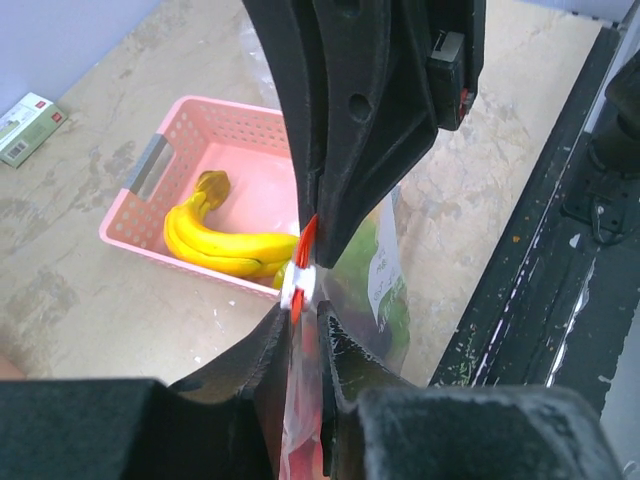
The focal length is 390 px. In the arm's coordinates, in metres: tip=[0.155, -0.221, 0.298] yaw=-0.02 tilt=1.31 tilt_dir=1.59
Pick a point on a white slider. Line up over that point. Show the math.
White slider: pixel (297, 285)
Spot straight below the gripper: (305, 312)
Gap right in the picture ≈ -0.002 m
Gap up in the picture ≈ 0.009 m
Picture right, in the arm's axes = (cos(yaw), sin(yaw)) = (cos(-0.02), sin(-0.02)) = (1.000, -0.020)
Picture up, in the arm's axes = (-sin(yaw), cos(yaw)) = (0.020, 1.000)
Move = gap right × picture right + gap up × picture up = -0.002 × (1.000, -0.020) + 0.009 × (0.020, 1.000) = (-0.002, 0.009) m
New position = tip + move = (0.155, -0.221) + (-0.002, 0.009) = (0.153, -0.212) m
Distance to move = √((-0.002)² + 0.009²) = 0.009 m
Lined up to begin with (within 0.02 m)? 0.009 < 0.02, so yes
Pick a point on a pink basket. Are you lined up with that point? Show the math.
Pink basket: pixel (231, 112)
Spot straight below the gripper: (305, 312)
Gap right in the picture ≈ -0.131 m
Gap up in the picture ≈ 0.315 m
Picture right, in the arm's axes = (cos(yaw), sin(yaw)) = (cos(-0.02), sin(-0.02)) = (1.000, -0.020)
Picture up, in the arm's axes = (-sin(yaw), cos(yaw)) = (0.020, 1.000)
Move = gap right × picture right + gap up × picture up = -0.131 × (1.000, -0.020) + 0.315 × (0.020, 1.000) = (-0.125, 0.318) m
New position = tip + move = (0.155, -0.221) + (-0.125, 0.318) = (0.030, 0.097) m
Distance to move = √((-0.125)² + 0.318²) = 0.342 m
Lined up (within 0.02 m)? 0.342 ≥ 0.02, so no
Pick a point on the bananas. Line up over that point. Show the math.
Bananas: pixel (225, 249)
Spot straight below the gripper: (305, 312)
Gap right in the picture ≈ -0.119 m
Gap up in the picture ≈ 0.131 m
Picture right, in the arm's axes = (cos(yaw), sin(yaw)) = (cos(-0.02), sin(-0.02)) = (1.000, -0.020)
Picture up, in the arm's axes = (-sin(yaw), cos(yaw)) = (0.020, 1.000)
Move = gap right × picture right + gap up × picture up = -0.119 × (1.000, -0.020) + 0.131 × (0.020, 1.000) = (-0.116, 0.133) m
New position = tip + move = (0.155, -0.221) + (-0.116, 0.133) = (0.039, -0.088) m
Distance to move = √((-0.116)² + 0.133²) = 0.176 m
Lined up to begin with (within 0.02 m)? 0.176 ≥ 0.02, so no
